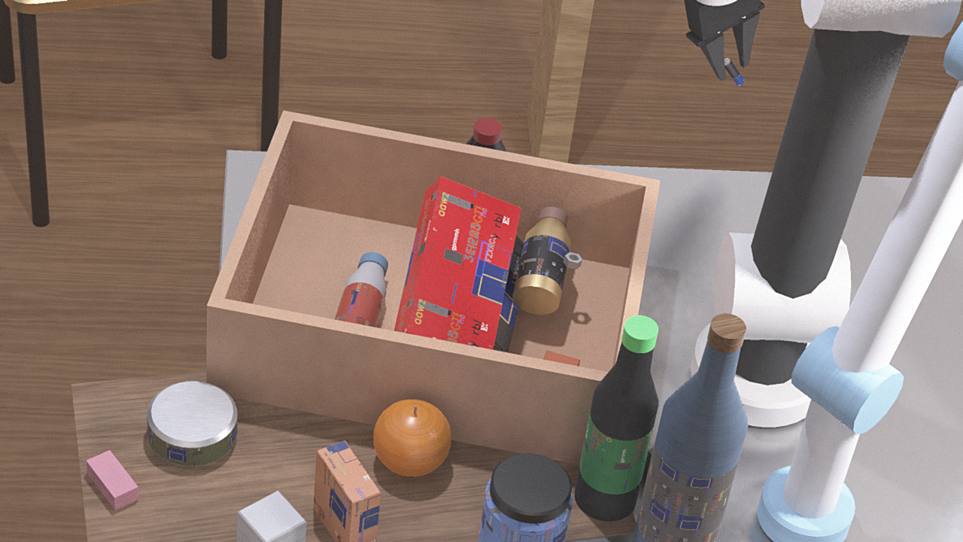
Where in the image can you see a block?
(112,479)

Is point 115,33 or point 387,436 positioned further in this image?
point 115,33

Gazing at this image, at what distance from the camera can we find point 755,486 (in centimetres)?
198.3

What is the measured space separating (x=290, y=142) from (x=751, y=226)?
20.46 inches

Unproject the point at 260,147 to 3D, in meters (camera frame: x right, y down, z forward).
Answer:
(-0.366, -0.205, 3.387)

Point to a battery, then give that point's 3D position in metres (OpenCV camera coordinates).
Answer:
[733, 72], at (0.283, -0.223, 2.291)

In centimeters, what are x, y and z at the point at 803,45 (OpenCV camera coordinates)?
(61.7, -43.1, 390.5)

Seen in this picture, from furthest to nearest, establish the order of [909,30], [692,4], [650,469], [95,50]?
[95,50]
[692,4]
[650,469]
[909,30]

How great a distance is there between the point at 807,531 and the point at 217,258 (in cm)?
162.4

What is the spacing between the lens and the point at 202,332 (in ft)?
10.515

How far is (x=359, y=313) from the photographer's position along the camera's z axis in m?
2.035

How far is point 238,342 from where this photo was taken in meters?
1.944

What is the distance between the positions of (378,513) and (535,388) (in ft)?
0.637

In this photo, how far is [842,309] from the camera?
76.86 inches

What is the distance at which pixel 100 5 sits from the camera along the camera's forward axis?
3069 mm

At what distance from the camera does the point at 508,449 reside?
198.2 cm

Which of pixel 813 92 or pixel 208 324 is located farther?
pixel 208 324

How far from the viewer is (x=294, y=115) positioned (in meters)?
2.131

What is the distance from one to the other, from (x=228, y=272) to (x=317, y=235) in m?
0.235
